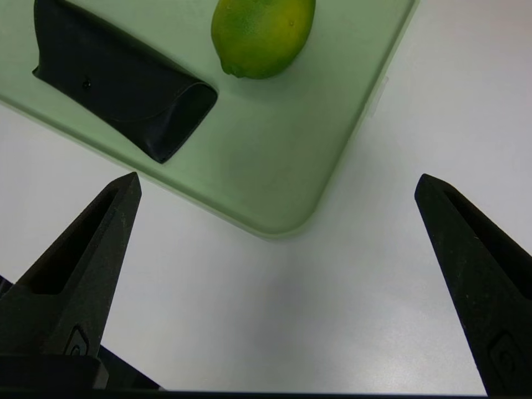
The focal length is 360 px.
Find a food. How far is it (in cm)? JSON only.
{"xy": [261, 28], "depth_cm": 22.3}
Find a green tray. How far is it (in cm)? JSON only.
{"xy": [251, 167], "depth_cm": 27.5}
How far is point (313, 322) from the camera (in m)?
0.254
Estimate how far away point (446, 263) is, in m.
0.093
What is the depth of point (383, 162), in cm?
25.3
